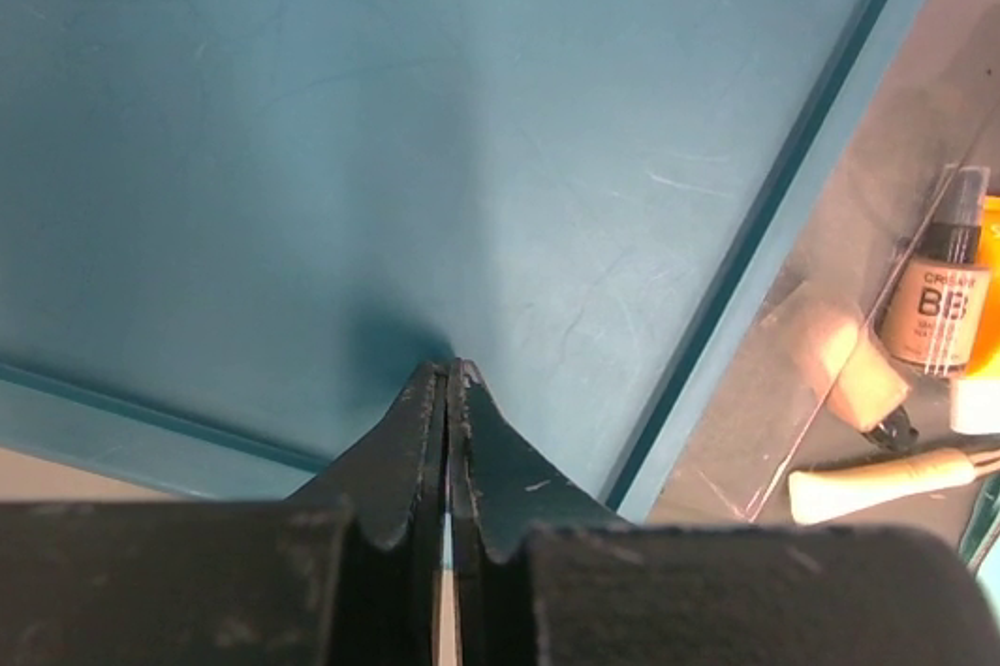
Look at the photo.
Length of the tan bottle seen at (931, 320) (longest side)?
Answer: About 8.7 centimeters, I think.
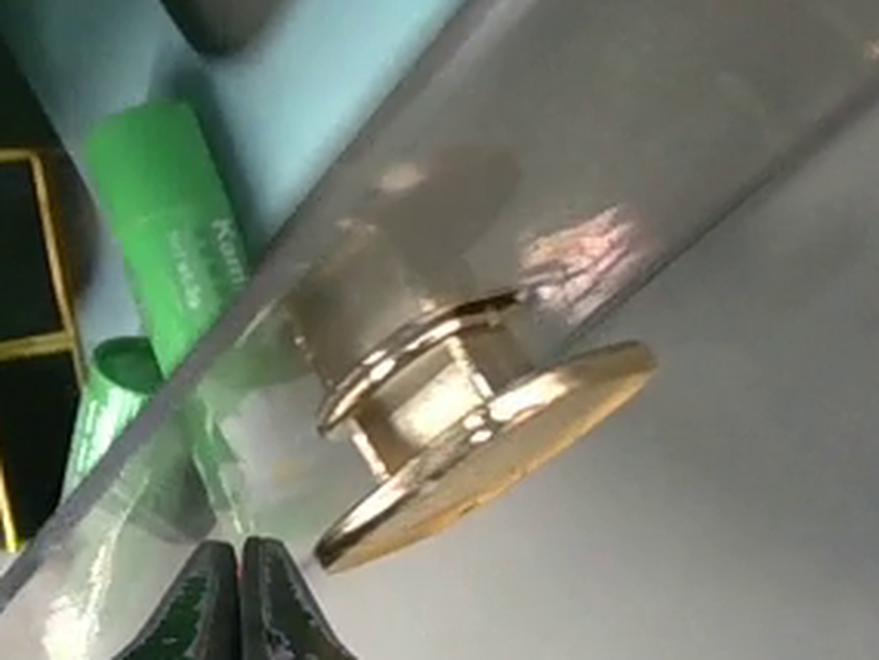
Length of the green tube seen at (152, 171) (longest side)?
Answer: About 3.7 centimeters, I think.
